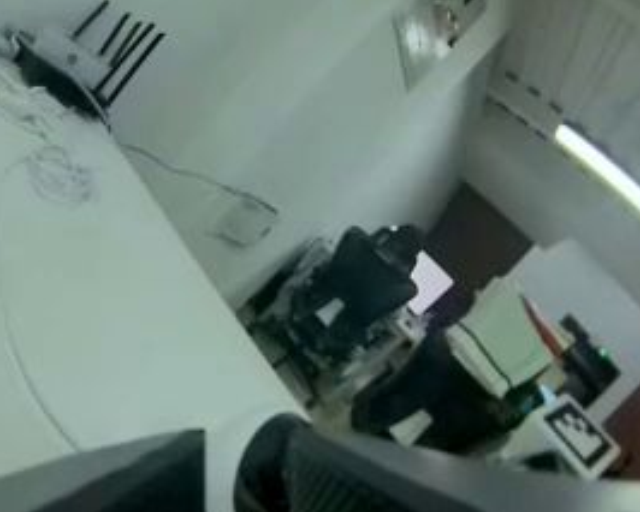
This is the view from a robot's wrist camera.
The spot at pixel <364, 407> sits 147.4 cm from the camera.
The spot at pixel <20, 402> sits 14.7 cm from the camera.
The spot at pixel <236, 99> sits 112.4 cm from the camera.
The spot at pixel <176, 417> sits 24.8 cm from the camera.
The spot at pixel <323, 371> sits 232.1 cm from the camera.
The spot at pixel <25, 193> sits 27.5 cm from the camera.
